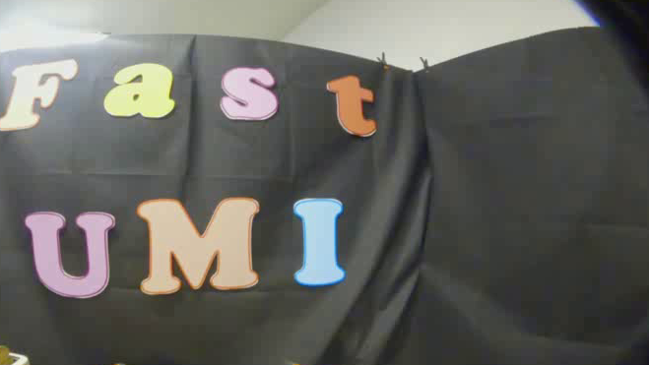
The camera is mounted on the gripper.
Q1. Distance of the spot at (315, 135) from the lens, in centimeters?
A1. 110.1 cm

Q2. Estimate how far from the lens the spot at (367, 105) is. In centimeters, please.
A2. 122.9 cm

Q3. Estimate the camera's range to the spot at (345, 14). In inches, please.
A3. 69.2 in

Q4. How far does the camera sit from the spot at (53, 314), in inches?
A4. 25.0 in

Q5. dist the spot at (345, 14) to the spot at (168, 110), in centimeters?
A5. 142.0 cm

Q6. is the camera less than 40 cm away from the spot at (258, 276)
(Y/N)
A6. N

